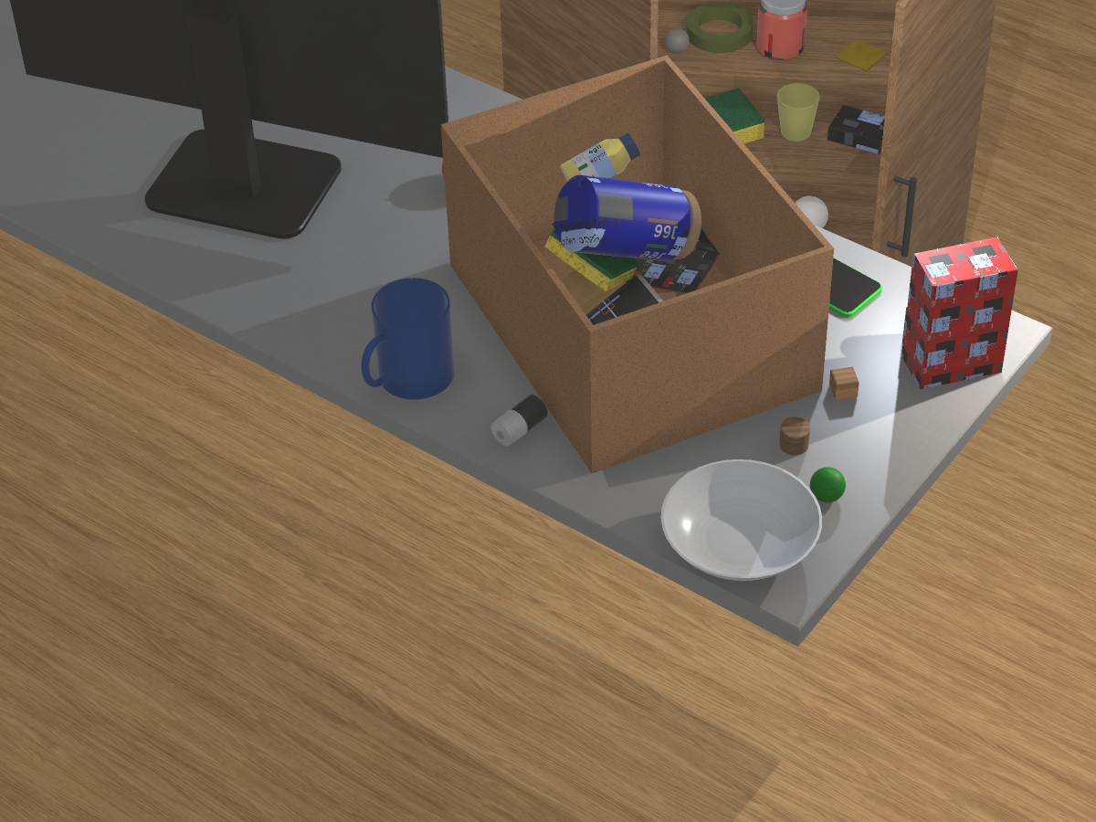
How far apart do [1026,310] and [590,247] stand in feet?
5.305

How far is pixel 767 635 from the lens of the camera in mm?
3539

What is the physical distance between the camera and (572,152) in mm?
2870

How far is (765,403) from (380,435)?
49.73 inches

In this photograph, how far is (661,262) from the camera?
2794 millimetres

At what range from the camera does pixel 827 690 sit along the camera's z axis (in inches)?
136.32

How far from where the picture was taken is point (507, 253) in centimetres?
268.1

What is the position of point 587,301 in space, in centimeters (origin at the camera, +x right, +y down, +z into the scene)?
(4.7, -12.9, 276.3)

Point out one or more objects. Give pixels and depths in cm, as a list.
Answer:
- cylinder (795,436): 264.9 cm
- bottle (603,159): 274.3 cm

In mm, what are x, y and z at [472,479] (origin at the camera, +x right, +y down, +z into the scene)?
(-122, 110, 3782)

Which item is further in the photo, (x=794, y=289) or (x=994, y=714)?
(x=994, y=714)

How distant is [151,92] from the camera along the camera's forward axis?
116.81 inches

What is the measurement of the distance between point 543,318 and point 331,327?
32.9cm

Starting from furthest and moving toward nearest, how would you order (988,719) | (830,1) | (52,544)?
(830,1)
(52,544)
(988,719)

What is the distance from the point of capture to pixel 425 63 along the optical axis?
278.4 cm

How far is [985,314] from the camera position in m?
2.679

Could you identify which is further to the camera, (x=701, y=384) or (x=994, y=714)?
(x=994, y=714)

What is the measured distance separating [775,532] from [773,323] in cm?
23.5
